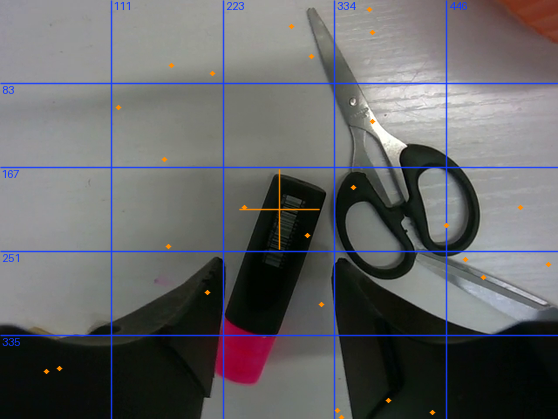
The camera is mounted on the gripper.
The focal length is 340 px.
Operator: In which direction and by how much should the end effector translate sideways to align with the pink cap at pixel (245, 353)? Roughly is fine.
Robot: 16 mm to the left
